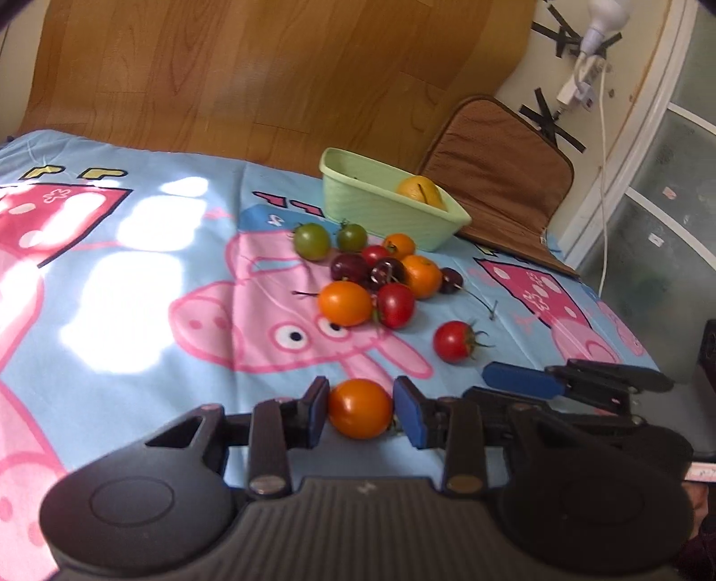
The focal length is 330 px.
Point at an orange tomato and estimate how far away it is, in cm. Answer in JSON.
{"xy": [359, 406], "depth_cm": 13.9}
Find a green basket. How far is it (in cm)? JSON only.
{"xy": [359, 186], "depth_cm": 29.8}
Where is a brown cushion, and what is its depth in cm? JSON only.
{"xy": [488, 158], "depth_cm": 53.2}
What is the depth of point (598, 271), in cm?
67.9
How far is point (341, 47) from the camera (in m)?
0.356
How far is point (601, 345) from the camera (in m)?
0.374
